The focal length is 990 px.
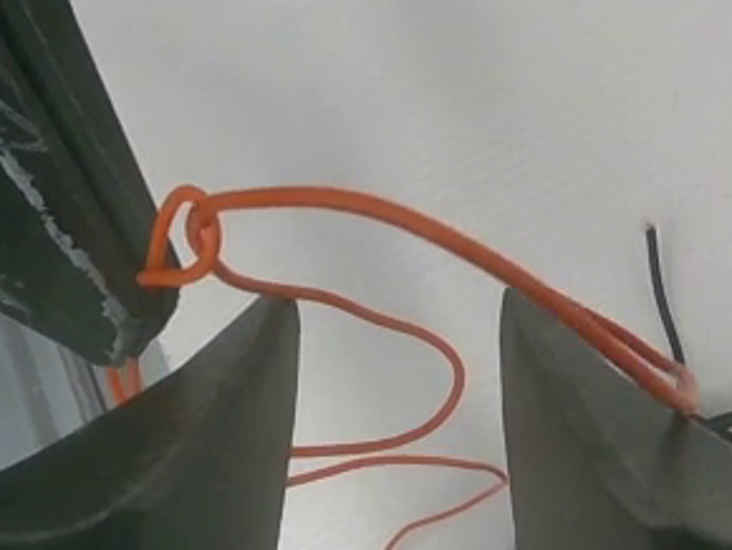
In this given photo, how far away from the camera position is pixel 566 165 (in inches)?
13.94

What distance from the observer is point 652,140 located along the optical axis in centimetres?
34.9

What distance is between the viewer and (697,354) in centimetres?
33.2

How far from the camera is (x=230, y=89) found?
389 mm

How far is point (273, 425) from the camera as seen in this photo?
127 millimetres

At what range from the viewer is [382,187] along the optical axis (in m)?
0.368

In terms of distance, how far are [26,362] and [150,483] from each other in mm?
324

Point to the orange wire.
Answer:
(347,208)

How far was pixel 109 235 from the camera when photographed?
11.8 cm

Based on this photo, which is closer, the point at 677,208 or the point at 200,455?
the point at 200,455

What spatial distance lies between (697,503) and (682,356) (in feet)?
0.886

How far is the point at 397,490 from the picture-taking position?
0.345m

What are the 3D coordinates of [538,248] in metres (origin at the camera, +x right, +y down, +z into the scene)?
(0.062, -0.010, 0.351)

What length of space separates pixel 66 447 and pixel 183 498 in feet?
0.058

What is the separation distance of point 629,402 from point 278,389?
0.153 ft

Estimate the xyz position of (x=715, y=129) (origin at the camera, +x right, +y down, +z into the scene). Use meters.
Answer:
(0.125, -0.052, 0.345)

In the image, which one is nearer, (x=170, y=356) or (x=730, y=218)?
(x=730, y=218)

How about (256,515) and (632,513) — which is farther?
(256,515)
